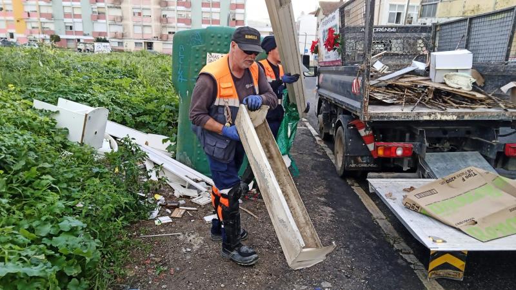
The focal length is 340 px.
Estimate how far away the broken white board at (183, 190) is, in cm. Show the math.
Edges: (167, 182), (198, 194)
Physical span ≈ 43.1 cm
Span in the image = sqrt((198 - 167)^2 + (194 - 182)^2) = 33 px
Depth = focal length * physical span / span in the image = 340 * 43.1 / 33 = 444.1 cm
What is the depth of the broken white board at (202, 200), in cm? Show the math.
Edges: (191, 200), (210, 200)
Physical span ≈ 25.0 cm
Span in the image = 210 - 191 = 19 px
Depth = focal length * physical span / span in the image = 340 * 25.0 / 19 = 447.4 cm
